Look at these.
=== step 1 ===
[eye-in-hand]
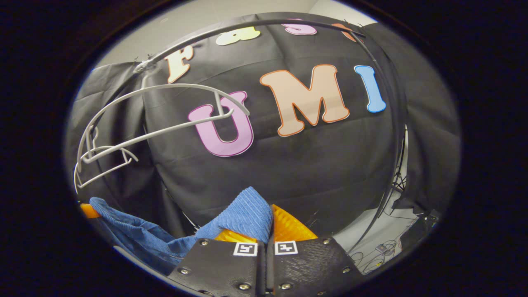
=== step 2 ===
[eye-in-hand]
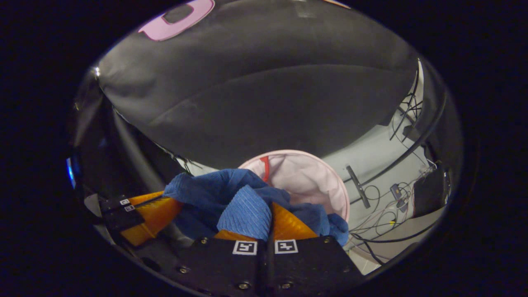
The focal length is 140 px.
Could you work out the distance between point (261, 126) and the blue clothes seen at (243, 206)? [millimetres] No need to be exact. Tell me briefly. 422 millimetres
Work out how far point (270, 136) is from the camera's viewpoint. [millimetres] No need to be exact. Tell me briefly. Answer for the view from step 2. Looks like 557 millimetres.
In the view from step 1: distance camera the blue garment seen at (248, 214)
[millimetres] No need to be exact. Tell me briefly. 104 millimetres or so.
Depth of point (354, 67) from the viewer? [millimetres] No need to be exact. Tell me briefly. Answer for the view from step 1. Roughly 407 millimetres from the viewpoint.
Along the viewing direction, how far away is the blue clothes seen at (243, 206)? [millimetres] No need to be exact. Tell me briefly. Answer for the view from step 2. About 112 millimetres.
